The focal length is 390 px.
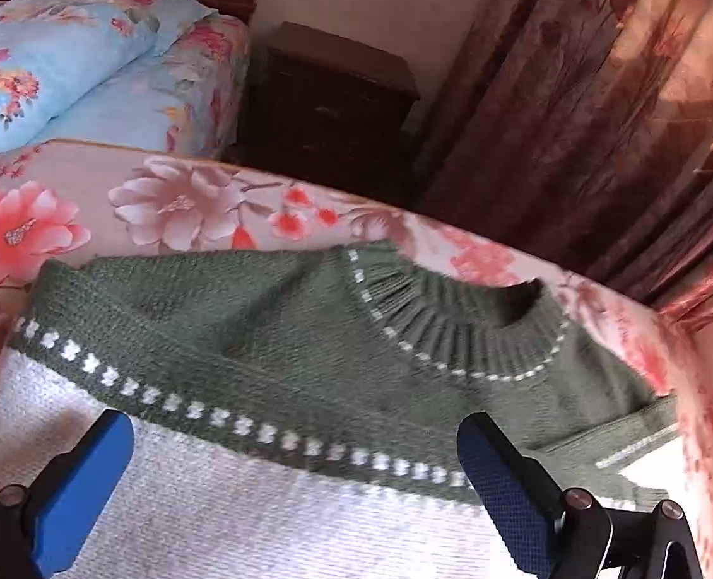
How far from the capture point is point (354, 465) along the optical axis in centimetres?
13.1

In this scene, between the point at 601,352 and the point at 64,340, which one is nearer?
the point at 64,340

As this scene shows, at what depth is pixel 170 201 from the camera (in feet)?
0.63

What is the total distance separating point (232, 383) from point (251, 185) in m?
0.14

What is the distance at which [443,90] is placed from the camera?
49.90 inches

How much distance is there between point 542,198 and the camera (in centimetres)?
77.2

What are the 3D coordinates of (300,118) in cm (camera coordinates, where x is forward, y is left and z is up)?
(111.3, 15.8, 53.0)

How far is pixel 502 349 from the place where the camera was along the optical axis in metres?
0.20

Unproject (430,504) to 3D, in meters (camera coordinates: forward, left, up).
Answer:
(0.129, -0.031, -0.080)

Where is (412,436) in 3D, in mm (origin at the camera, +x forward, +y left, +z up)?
(152, -25, -60)

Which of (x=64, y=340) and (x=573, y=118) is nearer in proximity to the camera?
(x=64, y=340)

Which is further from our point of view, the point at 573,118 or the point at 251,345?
the point at 573,118

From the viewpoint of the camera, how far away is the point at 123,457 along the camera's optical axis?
9.0 centimetres

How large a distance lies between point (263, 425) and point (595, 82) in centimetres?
86.2

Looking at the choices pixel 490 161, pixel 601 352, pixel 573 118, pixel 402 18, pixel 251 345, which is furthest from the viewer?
pixel 402 18

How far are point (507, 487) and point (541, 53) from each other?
1.06 m

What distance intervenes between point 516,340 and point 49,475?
0.22 meters

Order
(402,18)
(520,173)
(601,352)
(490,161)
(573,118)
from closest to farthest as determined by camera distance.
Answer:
(601,352) < (573,118) < (520,173) < (490,161) < (402,18)

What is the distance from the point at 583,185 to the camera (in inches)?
25.37

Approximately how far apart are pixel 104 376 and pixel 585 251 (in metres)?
0.75

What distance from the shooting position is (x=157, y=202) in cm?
18.9

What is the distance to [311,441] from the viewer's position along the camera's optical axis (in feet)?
0.43

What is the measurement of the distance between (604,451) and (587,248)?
1.809 ft
